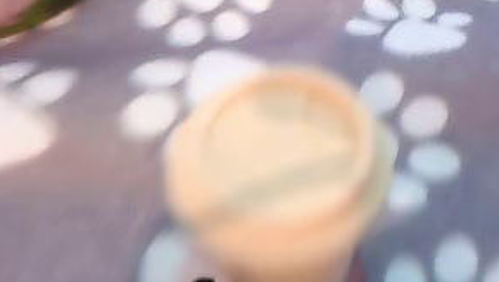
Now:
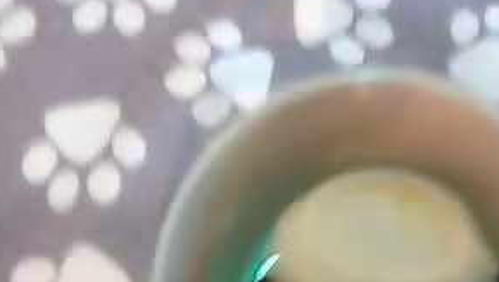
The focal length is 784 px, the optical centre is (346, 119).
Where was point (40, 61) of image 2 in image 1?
out of view
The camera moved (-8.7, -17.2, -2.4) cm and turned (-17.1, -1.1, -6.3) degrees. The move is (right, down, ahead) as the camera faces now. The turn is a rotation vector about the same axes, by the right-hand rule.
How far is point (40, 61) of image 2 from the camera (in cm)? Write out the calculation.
Match in image 1: out of view, so can't triangulate
Depth ~ 23.0 cm
